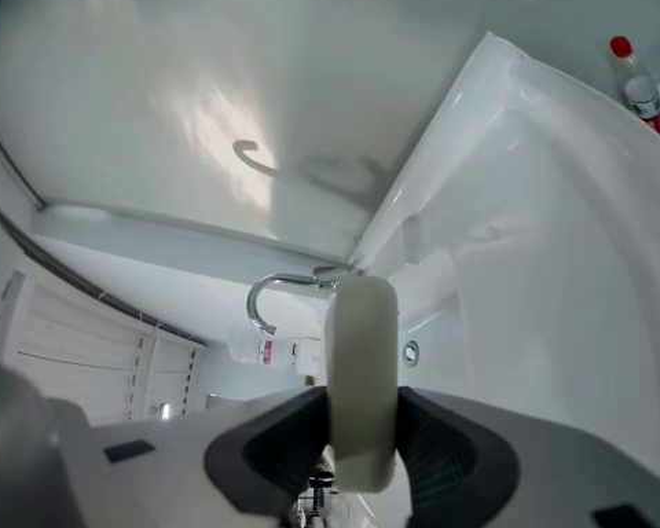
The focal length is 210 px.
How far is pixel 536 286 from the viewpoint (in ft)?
0.395

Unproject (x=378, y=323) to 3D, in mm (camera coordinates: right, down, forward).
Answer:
(22, 27, 89)

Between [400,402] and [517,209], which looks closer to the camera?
[400,402]

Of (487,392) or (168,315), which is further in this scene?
(168,315)

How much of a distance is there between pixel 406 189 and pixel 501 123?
170 mm

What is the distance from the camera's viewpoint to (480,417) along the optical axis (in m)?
0.054

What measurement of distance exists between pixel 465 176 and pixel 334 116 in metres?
0.265

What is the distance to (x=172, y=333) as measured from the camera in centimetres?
264.0

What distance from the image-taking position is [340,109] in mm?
341

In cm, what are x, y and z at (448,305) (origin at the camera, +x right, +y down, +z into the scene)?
(22.2, 7.7, 34.5)

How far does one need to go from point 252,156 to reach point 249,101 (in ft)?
0.424

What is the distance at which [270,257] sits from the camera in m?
0.780

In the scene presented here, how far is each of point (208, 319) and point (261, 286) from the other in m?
1.368

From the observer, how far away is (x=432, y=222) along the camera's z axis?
28.5 cm

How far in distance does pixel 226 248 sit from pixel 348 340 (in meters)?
0.785

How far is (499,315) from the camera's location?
6.02 inches

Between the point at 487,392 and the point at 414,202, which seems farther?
the point at 414,202

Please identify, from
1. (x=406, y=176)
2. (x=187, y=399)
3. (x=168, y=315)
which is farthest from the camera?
(x=187, y=399)

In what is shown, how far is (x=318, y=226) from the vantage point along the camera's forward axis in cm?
63.7

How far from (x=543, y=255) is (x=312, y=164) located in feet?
1.489

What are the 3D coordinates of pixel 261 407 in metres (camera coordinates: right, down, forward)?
(-0.029, 0.057, 0.072)

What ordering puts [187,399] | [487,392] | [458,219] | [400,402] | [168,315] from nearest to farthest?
[400,402] → [487,392] → [458,219] → [168,315] → [187,399]

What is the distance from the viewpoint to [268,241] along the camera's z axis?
0.748 m
